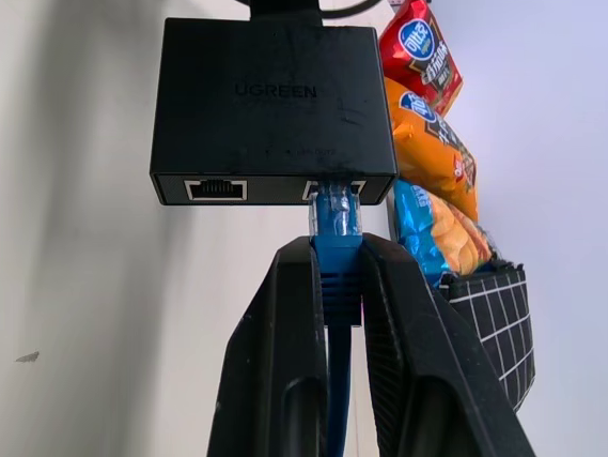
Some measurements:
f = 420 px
[request] How wide does the hand have to open to take the small black box? I need it in mm.
[reply] 64
